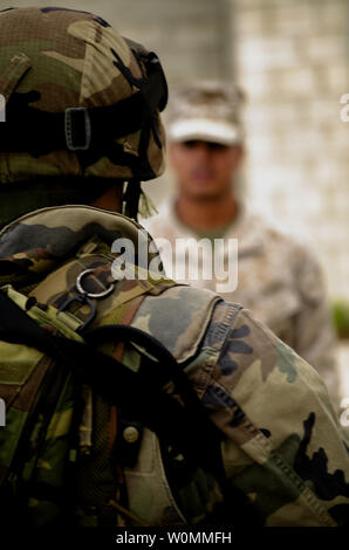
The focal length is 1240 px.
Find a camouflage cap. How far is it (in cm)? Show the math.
Location: (206, 112)
Opposite edges: (168, 115), (240, 111)
Size in the image = √((240 - 168)² + (115 - 111)²) = 72 px
Physical size ≈ 14.6 cm
Distance from the camera = focal length · physical size / size in the image = 1240 · 14.6 / 72 = 251.4 cm
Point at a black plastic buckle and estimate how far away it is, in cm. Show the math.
Location: (77, 129)
Opposite edges: (76, 107), (79, 150)
Size in the image = √((79 - 76)² + (150 - 107)²) = 43 px
Physical size ≈ 5.2 cm
Distance from the camera = focal length · physical size / size in the image = 1240 · 5.2 / 43 = 150.0 cm
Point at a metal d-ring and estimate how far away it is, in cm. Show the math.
Location: (90, 294)
Opposite edges: (76, 279), (108, 295)
Size in the image = √((108 - 76)² + (295 - 279)²) = 36 px
Physical size ≈ 4.1 cm
Distance from the camera = focal length · physical size / size in the image = 1240 · 4.1 / 36 = 141.2 cm
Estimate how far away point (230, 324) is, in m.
1.432
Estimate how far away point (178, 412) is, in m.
1.409
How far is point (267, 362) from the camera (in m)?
1.423
